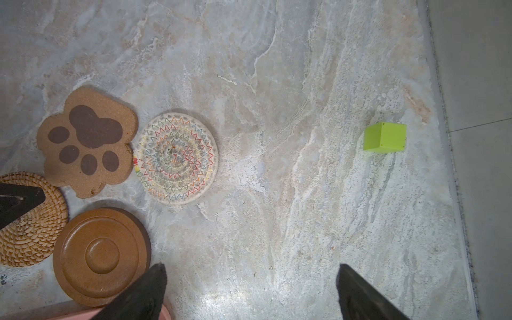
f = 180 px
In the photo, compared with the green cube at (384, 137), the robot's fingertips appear lower.
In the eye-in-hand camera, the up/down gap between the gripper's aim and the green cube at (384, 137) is 2.4 centimetres up.
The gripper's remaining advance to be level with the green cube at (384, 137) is 14.7 centimetres.
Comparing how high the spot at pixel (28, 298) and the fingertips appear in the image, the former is lower.
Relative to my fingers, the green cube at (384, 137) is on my right.
